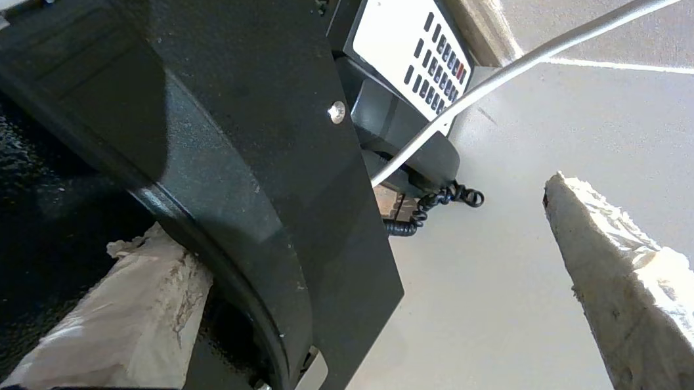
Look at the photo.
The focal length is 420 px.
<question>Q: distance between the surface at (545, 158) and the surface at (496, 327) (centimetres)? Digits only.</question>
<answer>16.9</answer>
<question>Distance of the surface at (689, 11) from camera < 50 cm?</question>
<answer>yes</answer>
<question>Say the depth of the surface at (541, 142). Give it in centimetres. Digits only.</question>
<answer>41.4</answer>
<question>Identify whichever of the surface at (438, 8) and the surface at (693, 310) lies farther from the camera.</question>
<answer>surface at (438, 8)</answer>
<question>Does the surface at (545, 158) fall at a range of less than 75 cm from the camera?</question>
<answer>yes</answer>
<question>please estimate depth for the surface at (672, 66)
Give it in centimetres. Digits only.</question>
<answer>36.0</answer>
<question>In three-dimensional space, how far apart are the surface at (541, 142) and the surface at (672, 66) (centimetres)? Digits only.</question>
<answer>11.8</answer>
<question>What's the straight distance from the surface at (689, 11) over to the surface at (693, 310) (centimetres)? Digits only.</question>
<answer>32.0</answer>
